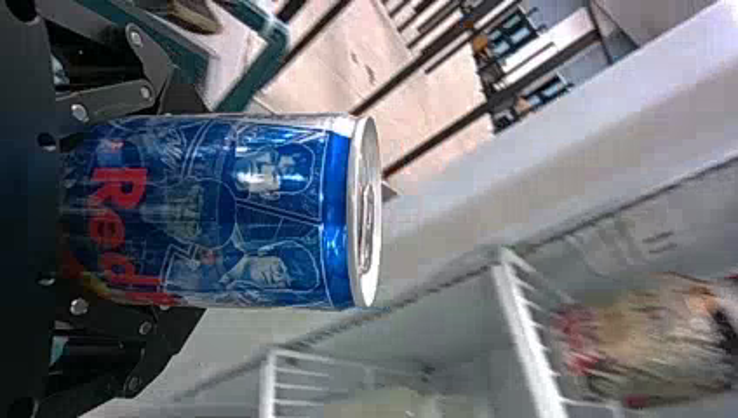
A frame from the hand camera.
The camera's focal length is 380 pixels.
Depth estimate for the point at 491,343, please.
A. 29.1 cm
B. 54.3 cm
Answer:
B
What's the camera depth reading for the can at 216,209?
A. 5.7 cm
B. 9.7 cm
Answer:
B
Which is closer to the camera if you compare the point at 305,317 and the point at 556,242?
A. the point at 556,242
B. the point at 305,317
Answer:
A
